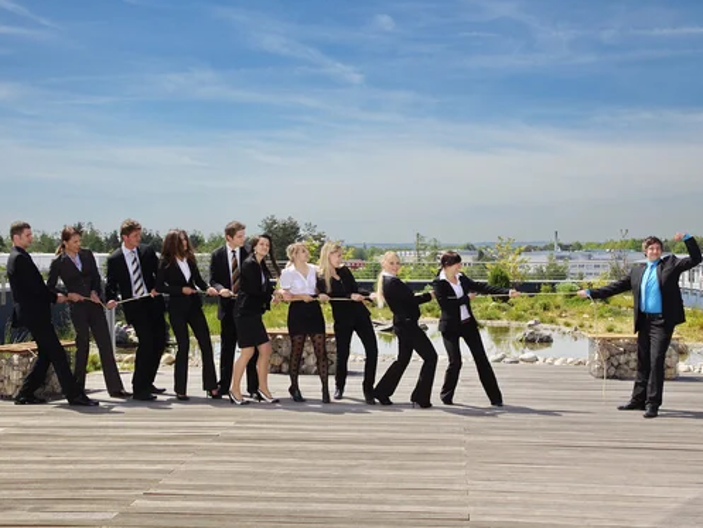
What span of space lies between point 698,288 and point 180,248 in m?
21.3

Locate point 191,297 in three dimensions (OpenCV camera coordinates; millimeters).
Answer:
(-1479, 314, 8438)

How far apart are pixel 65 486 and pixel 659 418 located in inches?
191

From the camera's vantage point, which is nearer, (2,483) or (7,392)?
(2,483)

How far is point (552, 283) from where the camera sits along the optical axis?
2973 cm

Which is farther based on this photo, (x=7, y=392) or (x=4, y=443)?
(x=7, y=392)

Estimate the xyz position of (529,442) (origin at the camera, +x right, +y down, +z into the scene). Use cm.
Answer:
(128, 128, 655)

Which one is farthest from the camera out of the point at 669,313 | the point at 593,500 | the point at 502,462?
the point at 669,313

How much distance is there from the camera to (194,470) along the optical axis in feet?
18.7

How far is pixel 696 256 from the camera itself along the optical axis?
25.6 ft

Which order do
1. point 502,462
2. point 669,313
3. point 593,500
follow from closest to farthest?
1. point 593,500
2. point 502,462
3. point 669,313

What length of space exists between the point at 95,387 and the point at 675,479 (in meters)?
6.21

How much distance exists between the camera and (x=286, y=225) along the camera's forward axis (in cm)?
3548

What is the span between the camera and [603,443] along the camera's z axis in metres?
6.52

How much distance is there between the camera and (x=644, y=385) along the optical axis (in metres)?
8.03

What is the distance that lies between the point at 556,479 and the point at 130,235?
4.69 metres

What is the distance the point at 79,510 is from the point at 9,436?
233cm

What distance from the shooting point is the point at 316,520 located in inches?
182

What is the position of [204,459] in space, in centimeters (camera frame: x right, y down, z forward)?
(-97, 129, 601)

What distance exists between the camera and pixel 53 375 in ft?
28.9

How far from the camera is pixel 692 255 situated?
781 centimetres

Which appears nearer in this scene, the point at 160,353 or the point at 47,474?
the point at 47,474

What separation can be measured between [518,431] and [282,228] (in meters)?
28.8
